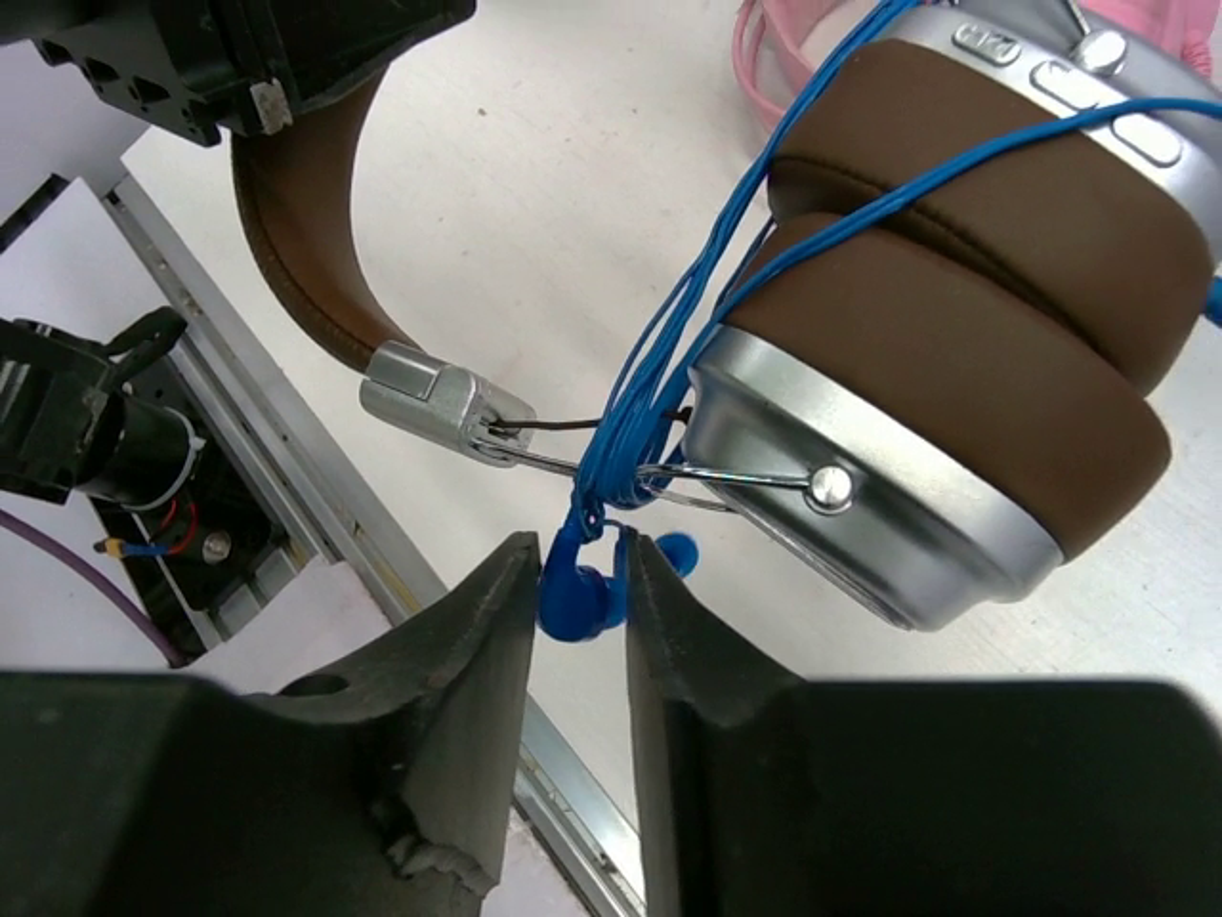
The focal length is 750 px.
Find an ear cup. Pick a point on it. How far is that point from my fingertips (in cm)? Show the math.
Where the fingertips would meet: at (579, 553), depth ≈ 14.9 cm
Ear cup: at (892, 319), depth ≈ 10.7 cm
Forward = object depth - fingertip depth = 10.7 - 14.9 = -4.2 cm
Right of the fingertips ≈ 4.7 cm
Down from the fingertips ≈ -3.8 cm
Total distance = √(forward² + right² + down²) = √((-4.2)² + 4.7² + (-3.8)²) = 7.4 cm
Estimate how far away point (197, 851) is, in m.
0.035
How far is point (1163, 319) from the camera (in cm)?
10.5
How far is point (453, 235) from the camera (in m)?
0.458
